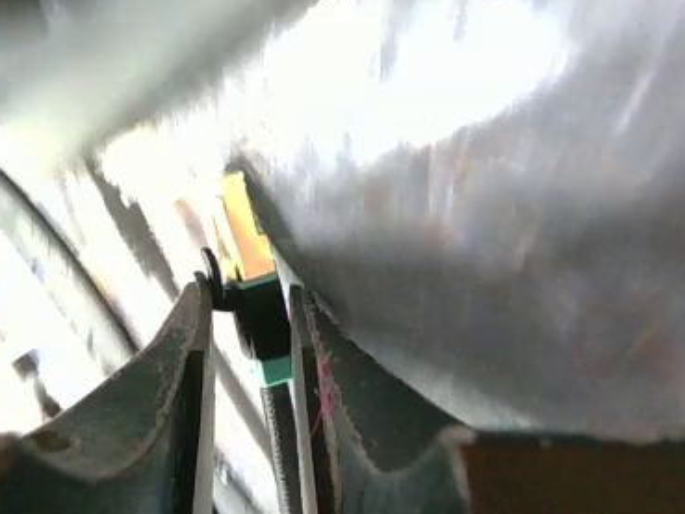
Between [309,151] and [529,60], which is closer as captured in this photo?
[529,60]

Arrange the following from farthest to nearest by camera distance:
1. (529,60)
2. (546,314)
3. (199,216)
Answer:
(199,216) > (546,314) > (529,60)

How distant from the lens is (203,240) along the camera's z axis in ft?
0.584

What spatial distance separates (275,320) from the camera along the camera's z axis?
138 mm

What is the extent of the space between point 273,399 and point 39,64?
7.4 centimetres

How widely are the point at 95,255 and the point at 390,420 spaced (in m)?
0.229

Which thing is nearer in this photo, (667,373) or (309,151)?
(667,373)

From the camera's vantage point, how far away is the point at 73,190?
253 millimetres

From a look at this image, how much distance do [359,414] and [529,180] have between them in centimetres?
3.3

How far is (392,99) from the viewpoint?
0.094 m

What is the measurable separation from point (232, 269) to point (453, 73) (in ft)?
0.235

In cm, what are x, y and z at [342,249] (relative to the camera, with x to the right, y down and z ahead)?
(0.0, -0.1, 12.7)

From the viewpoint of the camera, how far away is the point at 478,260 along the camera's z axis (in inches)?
3.97

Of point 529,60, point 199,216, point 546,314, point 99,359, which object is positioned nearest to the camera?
point 529,60

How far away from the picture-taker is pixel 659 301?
0.081 meters

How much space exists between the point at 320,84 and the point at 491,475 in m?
0.078

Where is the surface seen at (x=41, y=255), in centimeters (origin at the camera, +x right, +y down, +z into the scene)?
(-16.3, -0.1, 38.0)

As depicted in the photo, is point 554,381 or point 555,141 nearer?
point 555,141

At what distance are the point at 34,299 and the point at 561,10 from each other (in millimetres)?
485

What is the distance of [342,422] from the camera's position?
0.083 m

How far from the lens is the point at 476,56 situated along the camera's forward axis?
0.080 m

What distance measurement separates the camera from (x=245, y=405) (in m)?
0.231

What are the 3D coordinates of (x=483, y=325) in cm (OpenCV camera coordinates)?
(2.0, 1.0, 10.9)
